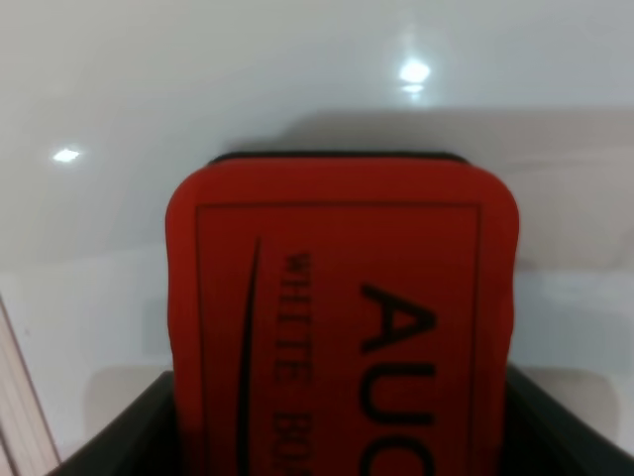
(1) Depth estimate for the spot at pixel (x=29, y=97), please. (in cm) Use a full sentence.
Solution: In this image, the depth of the spot at pixel (x=29, y=97) is roughly 11.0 cm.
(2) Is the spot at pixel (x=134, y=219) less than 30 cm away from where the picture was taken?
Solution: Yes
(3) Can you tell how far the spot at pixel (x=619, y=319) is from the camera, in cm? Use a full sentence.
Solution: The spot at pixel (x=619, y=319) appears at a camera distance of 11.5 cm.
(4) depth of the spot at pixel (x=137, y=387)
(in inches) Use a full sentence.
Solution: The distance between the lens and the spot at pixel (x=137, y=387) is 4.9 in.
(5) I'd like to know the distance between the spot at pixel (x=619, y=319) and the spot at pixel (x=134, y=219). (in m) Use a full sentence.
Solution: The segment joining the spot at pixel (x=619, y=319) and the spot at pixel (x=134, y=219) has a length of 0.094 m.
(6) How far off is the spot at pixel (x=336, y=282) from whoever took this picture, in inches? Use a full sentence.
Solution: The spot at pixel (x=336, y=282) appears at a camera distance of 3.5 in.
